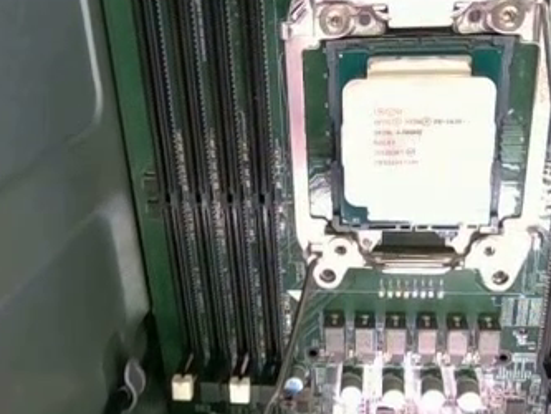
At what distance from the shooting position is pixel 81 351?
0.19 meters

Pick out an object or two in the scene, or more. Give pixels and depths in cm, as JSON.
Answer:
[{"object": "cpu cover", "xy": [311, 126], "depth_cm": 19.9}]

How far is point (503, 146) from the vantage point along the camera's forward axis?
0.19 m

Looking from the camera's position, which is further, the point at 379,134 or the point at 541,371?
the point at 541,371

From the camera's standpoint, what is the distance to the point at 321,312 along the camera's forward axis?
225 mm

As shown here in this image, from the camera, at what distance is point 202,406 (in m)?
0.25

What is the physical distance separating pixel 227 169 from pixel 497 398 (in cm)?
12.5

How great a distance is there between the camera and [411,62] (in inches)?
7.14

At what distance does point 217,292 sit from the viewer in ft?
0.74

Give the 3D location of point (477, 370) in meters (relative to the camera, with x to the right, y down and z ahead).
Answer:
(0.071, 0.057, 0.224)

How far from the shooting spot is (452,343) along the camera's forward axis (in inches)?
8.45

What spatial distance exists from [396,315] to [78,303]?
0.10 m

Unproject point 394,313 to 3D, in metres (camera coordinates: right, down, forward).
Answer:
(0.041, 0.036, 0.220)

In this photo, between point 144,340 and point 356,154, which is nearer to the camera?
point 356,154

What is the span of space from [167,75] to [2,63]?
0.188 ft

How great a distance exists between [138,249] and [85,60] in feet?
0.22

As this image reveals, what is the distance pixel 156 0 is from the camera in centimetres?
19.1

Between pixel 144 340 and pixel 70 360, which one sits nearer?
pixel 70 360
